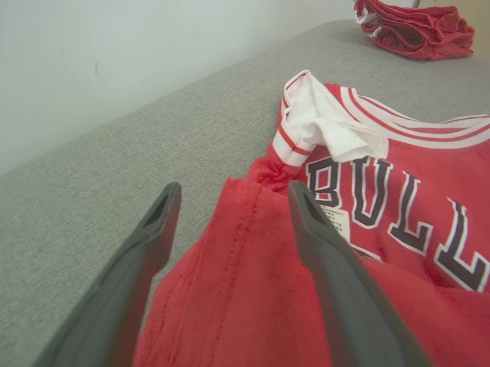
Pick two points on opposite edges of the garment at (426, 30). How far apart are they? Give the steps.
Real span ≈ 16.8 cm
Edge pixels: (355, 18), (472, 39)
Span in pixels = sqrt((472 - 355)^2 + (39 - 18)^2) = 119 px
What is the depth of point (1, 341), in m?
0.14
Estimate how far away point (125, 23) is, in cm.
37.6
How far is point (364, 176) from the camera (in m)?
0.19
